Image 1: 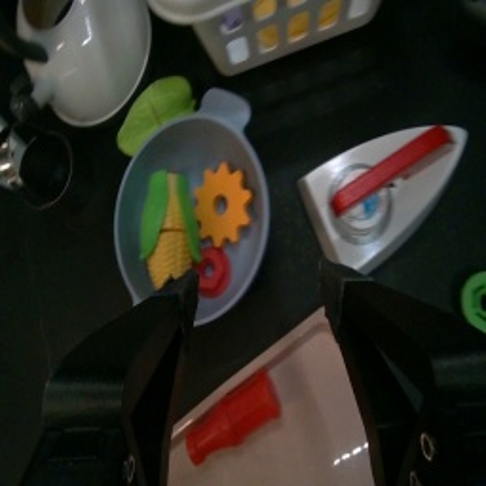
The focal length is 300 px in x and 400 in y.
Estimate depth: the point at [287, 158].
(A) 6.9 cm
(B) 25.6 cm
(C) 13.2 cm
(B) 25.6 cm
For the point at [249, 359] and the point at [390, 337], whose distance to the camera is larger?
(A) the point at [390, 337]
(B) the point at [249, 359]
(B) the point at [249, 359]
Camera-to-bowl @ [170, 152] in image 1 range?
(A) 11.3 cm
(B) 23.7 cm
(B) 23.7 cm
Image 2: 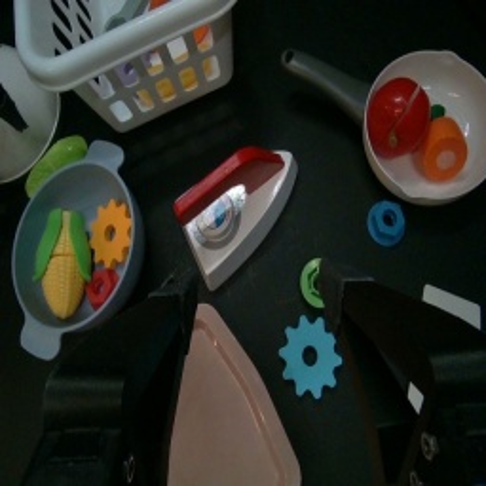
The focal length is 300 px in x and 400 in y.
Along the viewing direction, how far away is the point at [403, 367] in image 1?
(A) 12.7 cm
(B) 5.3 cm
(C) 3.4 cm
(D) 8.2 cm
(D) 8.2 cm
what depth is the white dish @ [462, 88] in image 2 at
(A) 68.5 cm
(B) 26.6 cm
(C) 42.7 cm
(B) 26.6 cm
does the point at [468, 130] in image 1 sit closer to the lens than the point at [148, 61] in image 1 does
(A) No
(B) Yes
(B) Yes
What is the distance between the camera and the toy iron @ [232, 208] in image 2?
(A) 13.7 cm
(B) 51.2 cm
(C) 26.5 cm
(C) 26.5 cm
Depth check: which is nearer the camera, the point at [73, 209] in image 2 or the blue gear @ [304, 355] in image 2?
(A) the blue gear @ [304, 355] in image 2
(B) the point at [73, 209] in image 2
(A) the blue gear @ [304, 355] in image 2
